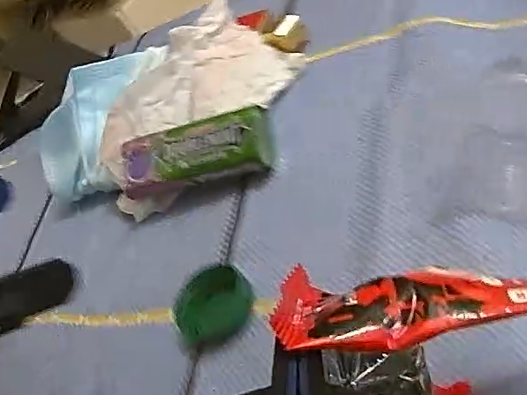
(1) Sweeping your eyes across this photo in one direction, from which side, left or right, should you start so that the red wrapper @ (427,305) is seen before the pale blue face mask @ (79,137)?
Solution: right
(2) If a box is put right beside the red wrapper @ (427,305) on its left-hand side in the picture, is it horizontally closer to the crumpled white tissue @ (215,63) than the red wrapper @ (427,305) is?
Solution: yes
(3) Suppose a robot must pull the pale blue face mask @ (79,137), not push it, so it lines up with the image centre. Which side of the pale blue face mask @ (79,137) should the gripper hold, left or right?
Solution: right
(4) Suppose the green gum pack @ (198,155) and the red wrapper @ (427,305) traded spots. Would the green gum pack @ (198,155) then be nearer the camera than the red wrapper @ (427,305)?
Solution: yes
